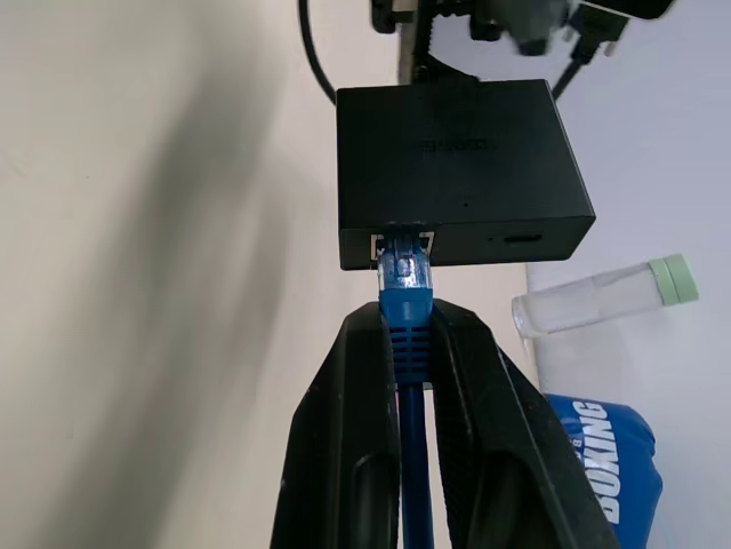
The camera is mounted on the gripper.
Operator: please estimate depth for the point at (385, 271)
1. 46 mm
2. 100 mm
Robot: 2. 100 mm
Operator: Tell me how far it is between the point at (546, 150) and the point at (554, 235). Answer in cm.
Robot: 2.2 cm
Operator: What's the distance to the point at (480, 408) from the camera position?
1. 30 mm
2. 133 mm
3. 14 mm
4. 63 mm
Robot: 4. 63 mm
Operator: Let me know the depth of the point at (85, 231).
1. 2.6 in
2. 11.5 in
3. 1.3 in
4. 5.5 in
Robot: 4. 5.5 in
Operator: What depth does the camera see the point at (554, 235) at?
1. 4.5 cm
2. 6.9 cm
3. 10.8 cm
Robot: 3. 10.8 cm
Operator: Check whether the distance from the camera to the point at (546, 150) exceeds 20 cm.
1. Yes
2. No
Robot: 2. No
